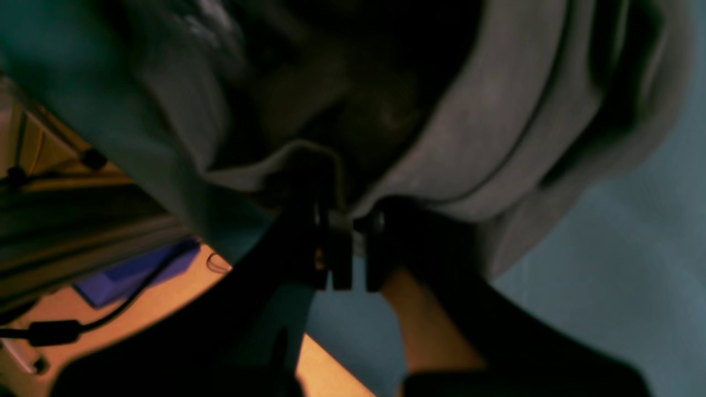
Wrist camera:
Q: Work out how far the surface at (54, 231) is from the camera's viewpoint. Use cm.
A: 22.1 centimeters
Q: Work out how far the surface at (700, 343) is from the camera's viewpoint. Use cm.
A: 15.4 centimeters
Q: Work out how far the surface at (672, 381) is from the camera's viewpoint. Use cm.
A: 15.9 centimeters
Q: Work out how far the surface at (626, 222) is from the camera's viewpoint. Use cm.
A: 14.6 centimeters
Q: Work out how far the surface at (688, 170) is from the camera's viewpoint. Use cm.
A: 13.9 centimeters
